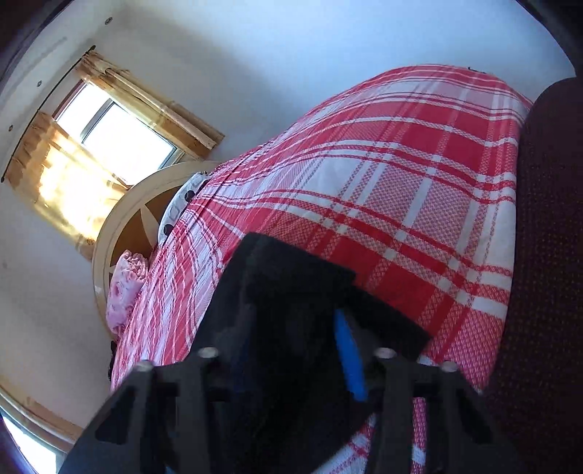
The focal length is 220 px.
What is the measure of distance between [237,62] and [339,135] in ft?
5.808

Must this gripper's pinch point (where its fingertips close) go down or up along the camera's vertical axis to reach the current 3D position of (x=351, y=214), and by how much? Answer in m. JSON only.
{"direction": "up", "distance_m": 0.064}

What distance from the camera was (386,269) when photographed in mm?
128

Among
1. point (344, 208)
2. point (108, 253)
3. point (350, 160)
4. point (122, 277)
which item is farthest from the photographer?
point (108, 253)

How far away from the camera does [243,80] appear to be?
1.448 metres

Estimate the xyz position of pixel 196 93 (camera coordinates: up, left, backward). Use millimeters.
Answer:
(1392, 864, -1491)

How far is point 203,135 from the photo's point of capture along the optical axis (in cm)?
156.7

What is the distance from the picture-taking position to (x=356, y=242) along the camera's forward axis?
0.482ft

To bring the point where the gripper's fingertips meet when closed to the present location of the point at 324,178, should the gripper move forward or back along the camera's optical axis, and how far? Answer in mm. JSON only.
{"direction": "forward", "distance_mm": 76}

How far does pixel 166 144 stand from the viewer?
159.4 cm

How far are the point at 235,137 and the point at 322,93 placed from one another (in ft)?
2.926

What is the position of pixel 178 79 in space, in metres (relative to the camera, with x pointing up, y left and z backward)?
(1.528, 1.030, -1.357)

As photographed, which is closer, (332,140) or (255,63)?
(332,140)

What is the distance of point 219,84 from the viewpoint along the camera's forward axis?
1.547 metres

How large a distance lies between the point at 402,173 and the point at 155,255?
168.2 centimetres

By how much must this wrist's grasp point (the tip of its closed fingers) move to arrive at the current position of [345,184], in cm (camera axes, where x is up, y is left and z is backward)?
(9.3, -4.3, -5.3)

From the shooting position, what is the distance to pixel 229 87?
156.5cm

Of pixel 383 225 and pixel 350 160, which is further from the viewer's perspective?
pixel 350 160

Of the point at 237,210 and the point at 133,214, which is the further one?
the point at 133,214

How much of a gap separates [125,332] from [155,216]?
3.232 ft

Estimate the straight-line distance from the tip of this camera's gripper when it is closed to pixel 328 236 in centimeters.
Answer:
6.3

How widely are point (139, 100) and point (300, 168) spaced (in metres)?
2.065

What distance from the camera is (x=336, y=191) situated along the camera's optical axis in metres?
0.185

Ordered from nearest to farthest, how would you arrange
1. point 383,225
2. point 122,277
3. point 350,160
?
1. point 383,225
2. point 350,160
3. point 122,277

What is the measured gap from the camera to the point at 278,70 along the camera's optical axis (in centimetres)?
124.0

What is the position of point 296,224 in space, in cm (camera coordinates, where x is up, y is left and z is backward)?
(2.3, -0.2, -19.6)
